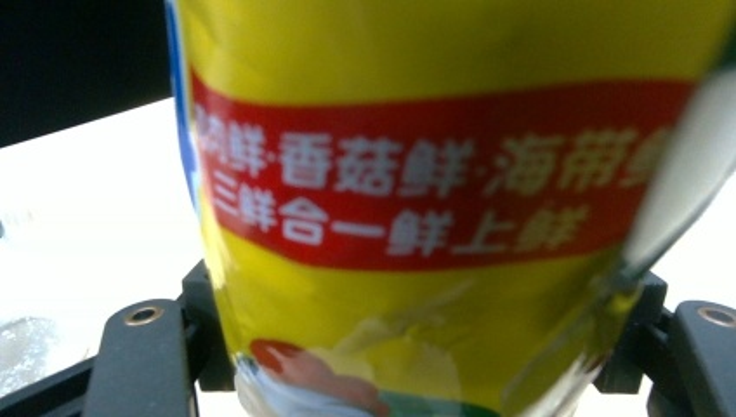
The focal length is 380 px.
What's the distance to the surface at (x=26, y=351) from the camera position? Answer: roughly 16.7 cm
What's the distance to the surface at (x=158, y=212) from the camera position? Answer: roughly 26.1 cm
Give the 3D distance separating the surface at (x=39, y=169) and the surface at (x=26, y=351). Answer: roughly 25.8 cm
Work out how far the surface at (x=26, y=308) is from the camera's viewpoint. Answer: roughly 19.1 cm
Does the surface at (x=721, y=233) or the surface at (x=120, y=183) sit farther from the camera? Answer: the surface at (x=120, y=183)
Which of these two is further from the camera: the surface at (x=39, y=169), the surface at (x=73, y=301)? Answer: the surface at (x=39, y=169)
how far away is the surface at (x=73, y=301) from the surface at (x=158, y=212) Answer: roughly 8.2 cm
